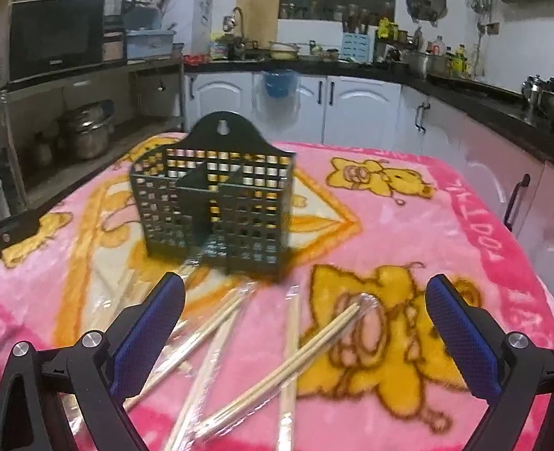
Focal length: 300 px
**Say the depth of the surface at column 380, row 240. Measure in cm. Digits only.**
38.1

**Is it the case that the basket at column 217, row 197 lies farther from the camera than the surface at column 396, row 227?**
no

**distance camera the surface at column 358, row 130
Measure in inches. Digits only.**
60.6

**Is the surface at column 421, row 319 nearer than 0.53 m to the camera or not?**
yes

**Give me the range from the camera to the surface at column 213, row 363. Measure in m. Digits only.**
0.231

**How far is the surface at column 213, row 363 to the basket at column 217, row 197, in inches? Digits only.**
6.1

